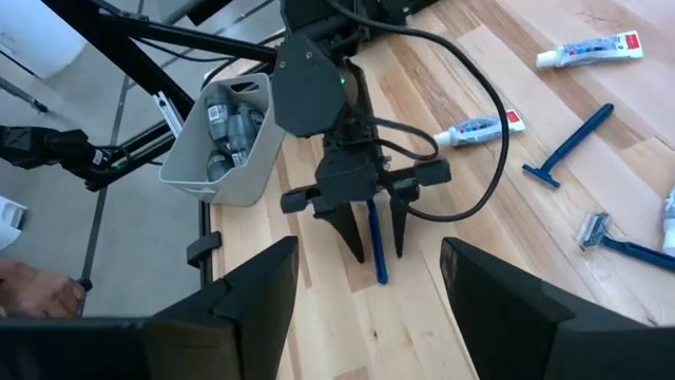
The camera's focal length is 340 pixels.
Treating the image as a 2D array with row 0 at the bottom, is the white lid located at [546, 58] in a higher-numbered row than the blue handle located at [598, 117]?
A. no B. yes
=> B. yes
Cropping away the lower part of the picture bit by bit, which of the blue handle or the white lid is the last to remain?
A. the white lid B. the blue handle
=> A. the white lid
If the robot grabbed at the view's centre and missed the white lid, which way should the next attempt move, right or left?
A. right B. left
=> A. right
Which of the gripper's sides, right or left, faces the blue handle from the wrist camera's view?
A. left B. right
=> B. right
If the blue handle were slid sideways to the farther side edge of the photo, which edge would it reach, left or right?
A. left B. right
=> A. left
